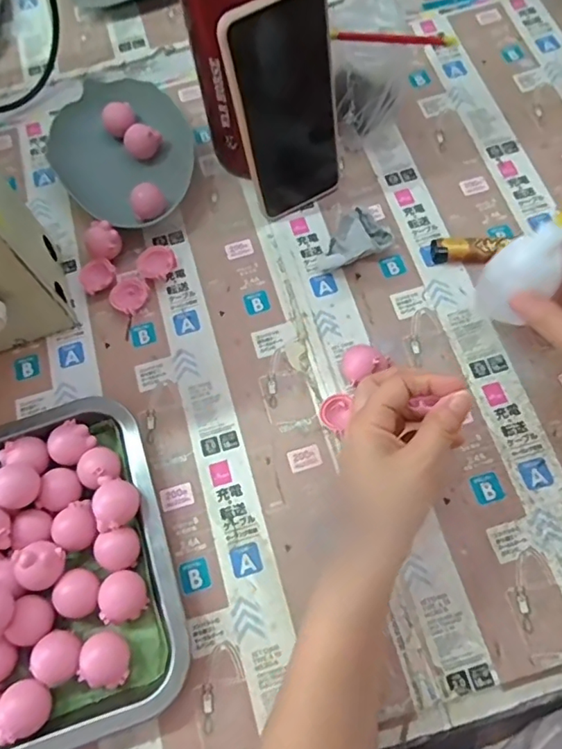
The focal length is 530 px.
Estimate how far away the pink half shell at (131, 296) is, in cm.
43.9
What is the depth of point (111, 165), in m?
0.467
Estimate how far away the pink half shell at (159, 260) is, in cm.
45.0
